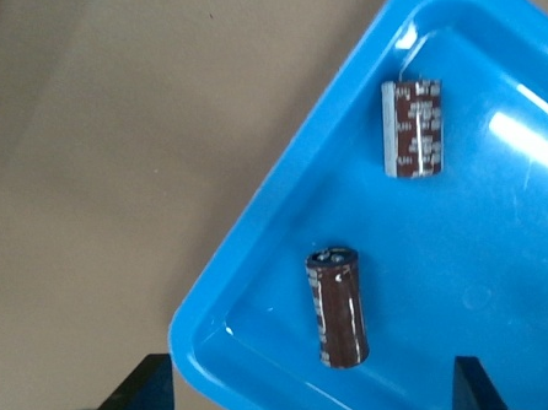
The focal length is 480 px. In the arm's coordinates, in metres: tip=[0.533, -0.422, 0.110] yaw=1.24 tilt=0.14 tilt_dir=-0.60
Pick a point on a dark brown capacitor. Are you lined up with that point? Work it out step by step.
Dark brown capacitor: pixel (332, 269)
Going straight down, the gripper lands at: (329, 283)
Offset right in the image ~ 0.002 m
Offset up in the image ~ 0.008 m
Image right, in the arm's axes = (cos(yaw), sin(yaw)) = (cos(1.24), sin(1.24)) = (0.325, 0.946)
Image up, in the arm's axes = (-sin(yaw), cos(yaw)) = (-0.946, 0.325)
Move = offset right * image right + offset up * image up = 0.002 * (0.325, 0.946) + 0.008 * (-0.946, 0.325) = (-0.007, 0.004) m
New position = tip + move = (0.533, -0.422) + (-0.007, 0.004) = (0.526, -0.418) m
Distance to move = sqrt((-0.007)**2 + 0.004**2) = 0.008 m
Lined up (within 0.02 m)? 0.008 < 0.02, so yes
